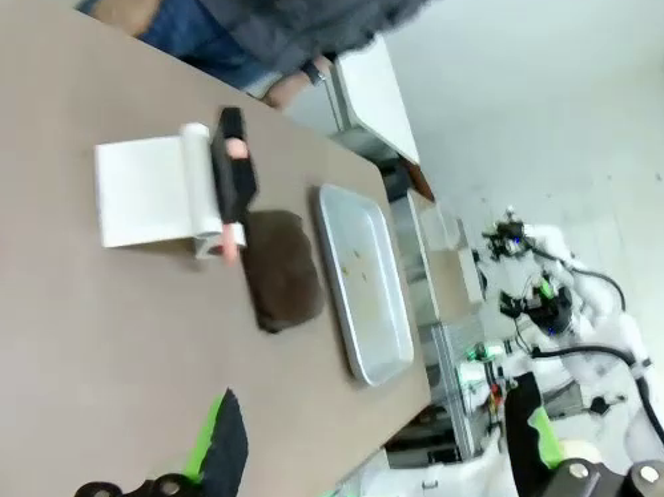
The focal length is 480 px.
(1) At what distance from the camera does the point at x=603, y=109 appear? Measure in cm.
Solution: 334.1
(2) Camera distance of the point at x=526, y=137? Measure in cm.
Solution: 363.5
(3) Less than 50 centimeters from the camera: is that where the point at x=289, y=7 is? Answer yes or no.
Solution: No
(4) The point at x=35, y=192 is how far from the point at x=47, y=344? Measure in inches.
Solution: 5.1
